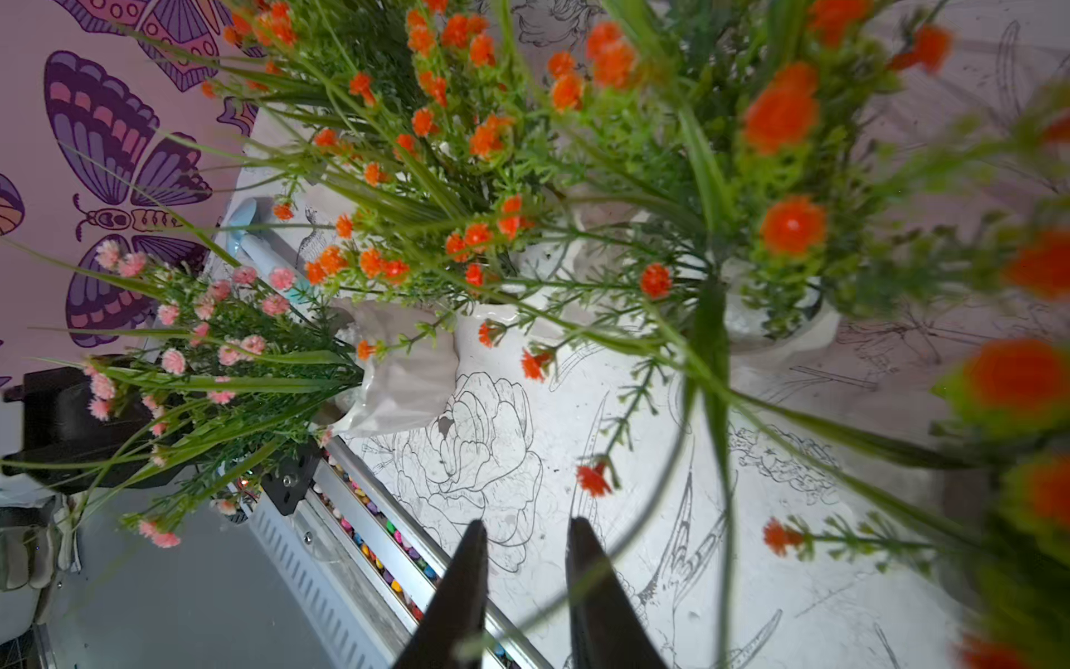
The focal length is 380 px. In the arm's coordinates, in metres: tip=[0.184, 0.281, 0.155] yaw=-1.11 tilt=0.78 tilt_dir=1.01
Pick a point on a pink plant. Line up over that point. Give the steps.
Pink plant: at (173, 360)
Spot straight below the gripper: (640, 463)
Offset right in the image ≈ -0.154 m
Offset up in the image ≈ 0.047 m
Image right, in the arm's axes = (cos(yaw), sin(yaw)) = (cos(-1.11), sin(-1.11)) = (0.445, -0.896)
Image up, in the arm's axes = (-sin(yaw), cos(yaw)) = (0.896, 0.445)
Move = offset right × image right + offset up × image up = -0.154 × (0.445, -0.896) + 0.047 × (0.896, 0.445) = (-0.026, 0.159) m
Goal = tip + move = (0.184, 0.281) + (-0.026, 0.159) = (0.158, 0.440) m
Distance to move = √((-0.026)² + 0.159²) = 0.161 m
Lined up to begin with (within 0.02 m)? 0.161 ≥ 0.02, so no
